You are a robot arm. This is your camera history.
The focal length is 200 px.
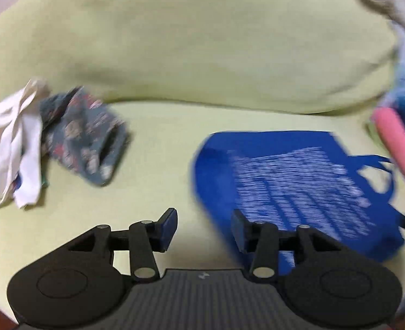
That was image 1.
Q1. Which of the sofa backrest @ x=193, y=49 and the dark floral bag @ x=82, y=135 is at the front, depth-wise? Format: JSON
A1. {"result": "dark floral bag"}

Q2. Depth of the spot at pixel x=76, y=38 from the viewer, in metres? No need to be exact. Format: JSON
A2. {"result_m": 0.39}

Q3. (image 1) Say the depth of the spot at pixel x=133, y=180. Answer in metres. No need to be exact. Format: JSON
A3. {"result_m": 0.36}

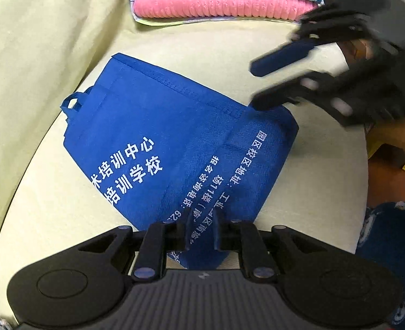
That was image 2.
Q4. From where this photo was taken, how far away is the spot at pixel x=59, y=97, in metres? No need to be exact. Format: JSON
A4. {"result_m": 0.39}

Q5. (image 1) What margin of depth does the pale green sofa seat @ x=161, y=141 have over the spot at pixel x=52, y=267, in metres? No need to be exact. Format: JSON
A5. {"result_m": 0.39}

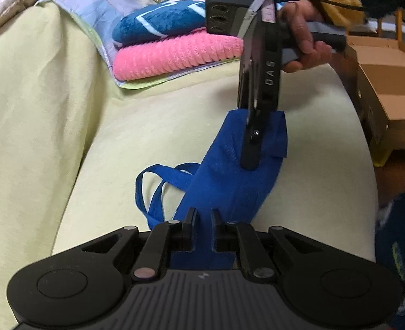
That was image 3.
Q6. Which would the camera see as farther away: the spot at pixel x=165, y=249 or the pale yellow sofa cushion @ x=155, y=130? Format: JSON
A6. {"result": "pale yellow sofa cushion @ x=155, y=130"}

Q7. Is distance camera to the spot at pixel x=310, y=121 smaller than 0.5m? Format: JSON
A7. {"result": true}

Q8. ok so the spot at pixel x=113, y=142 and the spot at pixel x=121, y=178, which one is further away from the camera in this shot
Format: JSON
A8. {"result": "spot at pixel x=113, y=142"}

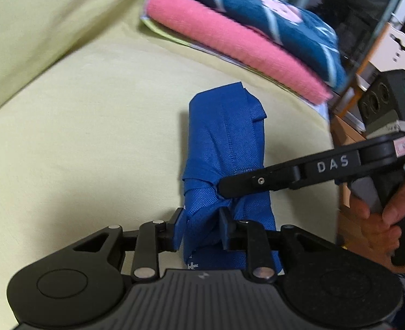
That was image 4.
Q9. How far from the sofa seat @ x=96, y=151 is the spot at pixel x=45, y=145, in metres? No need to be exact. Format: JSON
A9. {"result_m": 0.09}

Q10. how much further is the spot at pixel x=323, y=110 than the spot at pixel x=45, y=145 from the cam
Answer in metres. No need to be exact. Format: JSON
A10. {"result_m": 0.25}

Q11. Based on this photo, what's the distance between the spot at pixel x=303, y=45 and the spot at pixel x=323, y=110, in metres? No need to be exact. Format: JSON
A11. {"result_m": 0.19}

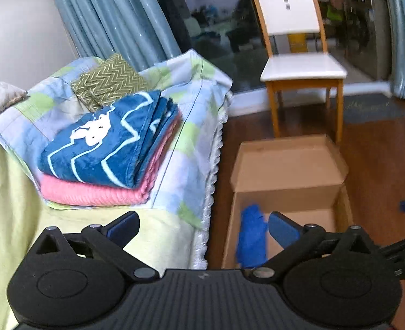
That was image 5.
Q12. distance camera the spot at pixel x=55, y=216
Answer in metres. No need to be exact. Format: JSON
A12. {"result_m": 0.63}

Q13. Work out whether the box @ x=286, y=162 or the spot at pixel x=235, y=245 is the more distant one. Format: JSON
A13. {"result": "box @ x=286, y=162"}

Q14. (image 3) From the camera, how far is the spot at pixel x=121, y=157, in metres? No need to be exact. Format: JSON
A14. {"result_m": 0.43}

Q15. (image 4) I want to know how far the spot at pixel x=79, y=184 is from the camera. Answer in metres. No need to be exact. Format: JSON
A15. {"result_m": 0.21}

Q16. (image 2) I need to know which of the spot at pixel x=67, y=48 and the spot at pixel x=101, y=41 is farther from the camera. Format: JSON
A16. {"result": "spot at pixel x=101, y=41"}

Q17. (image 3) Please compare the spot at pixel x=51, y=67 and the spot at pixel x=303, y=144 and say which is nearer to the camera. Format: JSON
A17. {"result": "spot at pixel x=303, y=144"}

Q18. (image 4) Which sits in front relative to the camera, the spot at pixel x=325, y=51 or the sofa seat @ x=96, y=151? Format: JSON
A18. {"result": "sofa seat @ x=96, y=151"}

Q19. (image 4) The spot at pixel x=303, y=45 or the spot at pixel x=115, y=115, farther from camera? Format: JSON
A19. {"result": "spot at pixel x=303, y=45"}

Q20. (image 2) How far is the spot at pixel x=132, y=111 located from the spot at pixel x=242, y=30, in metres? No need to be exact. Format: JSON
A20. {"result_m": 0.33}

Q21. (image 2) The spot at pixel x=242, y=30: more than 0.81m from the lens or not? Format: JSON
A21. {"result": false}

